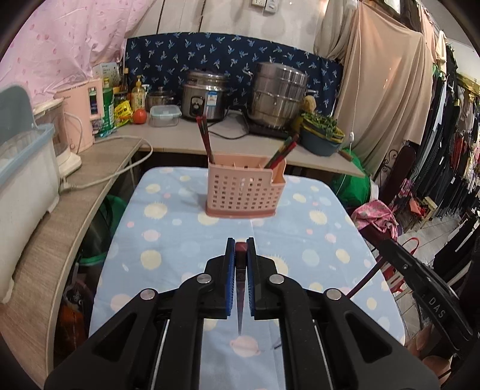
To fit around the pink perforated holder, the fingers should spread 18.0 cm.
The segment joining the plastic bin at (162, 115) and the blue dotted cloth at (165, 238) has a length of 59.6 cm.
